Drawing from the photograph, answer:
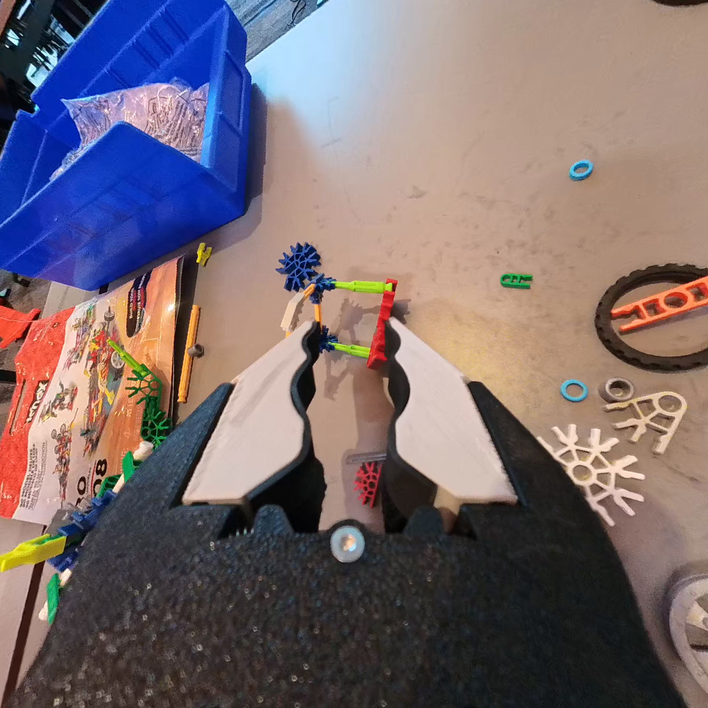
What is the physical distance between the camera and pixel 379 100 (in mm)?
232

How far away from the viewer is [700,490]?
4.27 inches

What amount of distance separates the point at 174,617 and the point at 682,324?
0.186 metres

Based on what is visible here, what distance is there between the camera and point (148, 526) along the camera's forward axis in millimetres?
57

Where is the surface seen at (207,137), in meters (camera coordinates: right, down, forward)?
(-0.116, -0.171, 0.234)

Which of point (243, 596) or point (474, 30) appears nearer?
point (243, 596)

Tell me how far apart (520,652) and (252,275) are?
0.259 meters

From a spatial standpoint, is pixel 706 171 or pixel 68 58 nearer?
pixel 706 171

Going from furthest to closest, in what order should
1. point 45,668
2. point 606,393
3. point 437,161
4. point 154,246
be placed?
point 154,246 → point 437,161 → point 606,393 → point 45,668

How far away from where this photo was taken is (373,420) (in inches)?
6.74

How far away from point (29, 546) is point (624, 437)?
240mm

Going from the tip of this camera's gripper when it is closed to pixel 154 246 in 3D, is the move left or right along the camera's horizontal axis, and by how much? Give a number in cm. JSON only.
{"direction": "left", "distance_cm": 20.3}

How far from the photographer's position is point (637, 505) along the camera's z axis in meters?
0.115

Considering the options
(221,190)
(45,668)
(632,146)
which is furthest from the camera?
(221,190)

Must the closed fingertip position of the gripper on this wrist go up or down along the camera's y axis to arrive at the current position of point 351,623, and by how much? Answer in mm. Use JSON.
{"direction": "down", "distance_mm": 54}

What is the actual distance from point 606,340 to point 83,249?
42.6 centimetres

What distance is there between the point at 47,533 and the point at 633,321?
26.1 cm

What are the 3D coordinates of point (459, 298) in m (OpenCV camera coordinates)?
(0.059, -0.031, 0.166)

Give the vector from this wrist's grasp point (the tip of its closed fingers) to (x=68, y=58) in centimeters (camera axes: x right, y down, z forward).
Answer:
(-29.8, -29.3, 15.8)

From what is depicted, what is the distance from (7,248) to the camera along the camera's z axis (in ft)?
0.924

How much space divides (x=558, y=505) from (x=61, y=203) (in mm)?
358

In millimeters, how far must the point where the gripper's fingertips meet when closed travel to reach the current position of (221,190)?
183

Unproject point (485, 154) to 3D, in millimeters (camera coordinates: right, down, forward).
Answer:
(80, -121, 180)

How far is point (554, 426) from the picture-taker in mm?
128

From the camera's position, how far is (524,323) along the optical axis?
0.148 meters

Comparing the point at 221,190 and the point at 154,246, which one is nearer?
the point at 221,190

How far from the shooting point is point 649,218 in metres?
0.135
